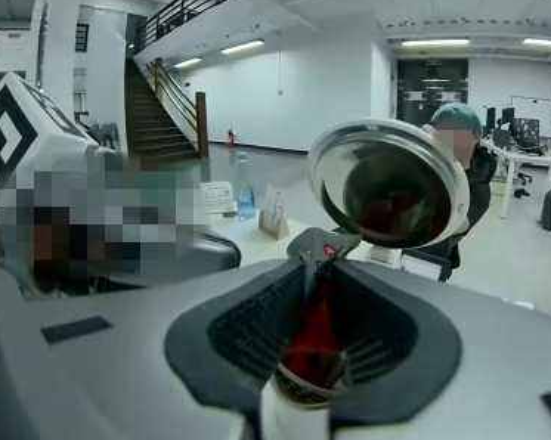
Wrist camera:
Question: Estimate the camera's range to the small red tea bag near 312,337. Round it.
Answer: 0.1 m.

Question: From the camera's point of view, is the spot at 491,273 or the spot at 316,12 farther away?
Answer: The spot at 316,12.

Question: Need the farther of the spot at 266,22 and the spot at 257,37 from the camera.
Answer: The spot at 257,37.

